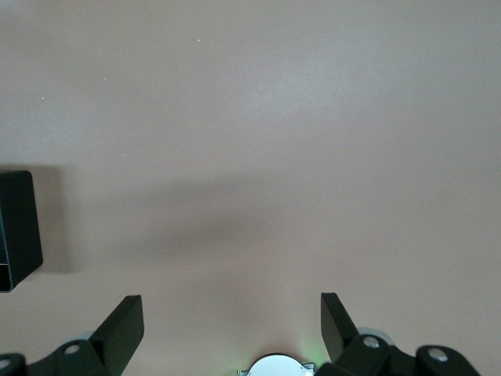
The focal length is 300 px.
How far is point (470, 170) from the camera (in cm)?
62.5
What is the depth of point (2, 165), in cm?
65.5
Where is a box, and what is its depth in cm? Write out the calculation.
Pixel: (16, 227)
Endpoints: (21, 170), (21, 280)
Size in the image = 280 - 170 = 110 px
Actual size ~ 22.9 cm
Depth = focal length * actual size / size in the image = 300 * 22.9 / 110 = 62.5 cm
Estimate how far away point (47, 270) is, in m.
0.705
